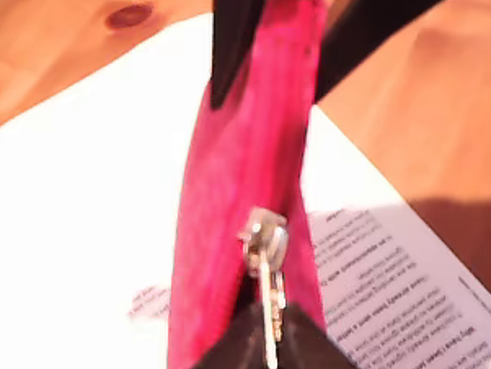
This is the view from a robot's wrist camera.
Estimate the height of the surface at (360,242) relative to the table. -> Approximately 0.0 inches.
